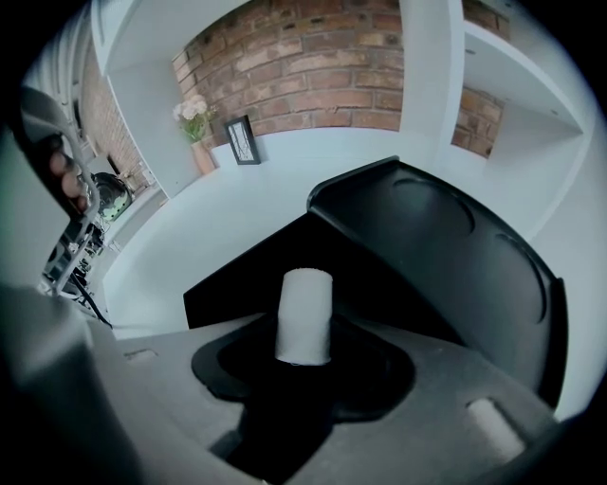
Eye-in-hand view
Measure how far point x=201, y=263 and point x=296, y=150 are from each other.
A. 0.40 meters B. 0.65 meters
A. 0.40 meters
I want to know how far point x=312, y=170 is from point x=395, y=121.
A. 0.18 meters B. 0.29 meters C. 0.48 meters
B. 0.29 meters
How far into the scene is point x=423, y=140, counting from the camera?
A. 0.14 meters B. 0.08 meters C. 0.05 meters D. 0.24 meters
D. 0.24 meters
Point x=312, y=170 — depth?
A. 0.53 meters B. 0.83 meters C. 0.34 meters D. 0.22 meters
C. 0.34 meters
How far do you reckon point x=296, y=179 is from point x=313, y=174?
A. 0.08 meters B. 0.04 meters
B. 0.04 meters
